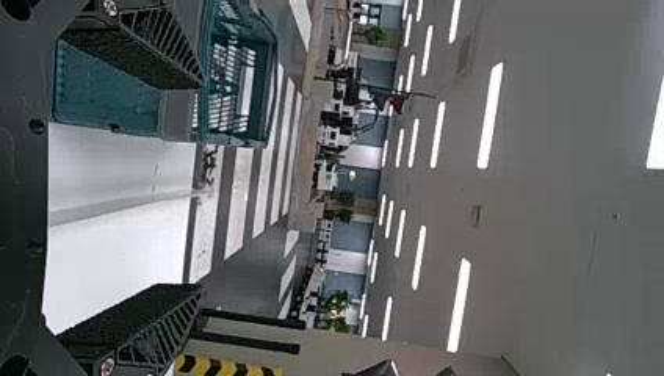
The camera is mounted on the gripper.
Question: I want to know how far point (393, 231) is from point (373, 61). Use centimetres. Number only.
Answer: 778.4

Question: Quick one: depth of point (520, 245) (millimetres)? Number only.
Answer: 3072

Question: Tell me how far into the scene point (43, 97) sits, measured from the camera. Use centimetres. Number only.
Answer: 14.5

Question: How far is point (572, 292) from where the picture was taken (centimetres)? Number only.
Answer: 230.9

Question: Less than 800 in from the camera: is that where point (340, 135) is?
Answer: Yes

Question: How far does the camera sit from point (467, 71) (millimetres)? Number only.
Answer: 5266

